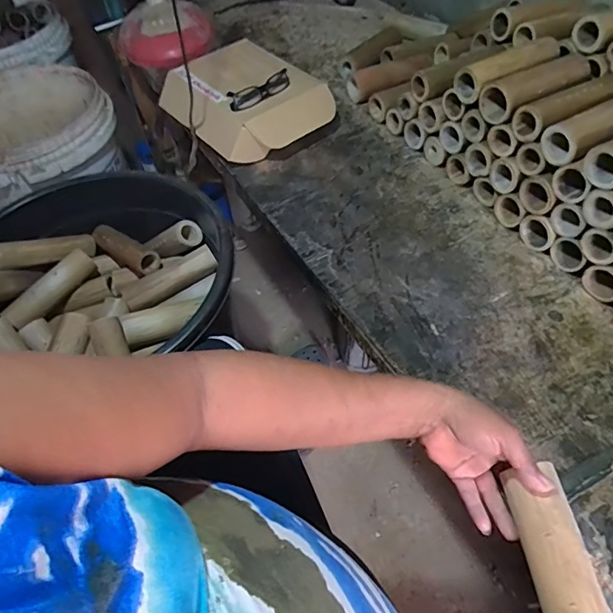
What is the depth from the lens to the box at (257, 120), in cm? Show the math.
Opposite edges: (159, 100), (336, 112)
Physical span across the line of sight: about 35.1 cm
Span in pixels = sqrt((336 - 159)^2 + (112 - 100)^2) = 177 px
Focal length: about 470 px
Depth = focal length * physical span / span in pixels = 470 * 35.1 / 177 = 93.2 cm
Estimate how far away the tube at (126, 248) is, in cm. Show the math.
Opposite edges: (92, 232), (156, 270)
Physical span across the line of sight: about 14.2 cm
Span in pixels = sqrt((156 - 92)^2 + (270 - 232)^2) = 74 px
Depth = focal length * physical span / span in pixels = 470 * 14.2 / 74 = 90.2 cm
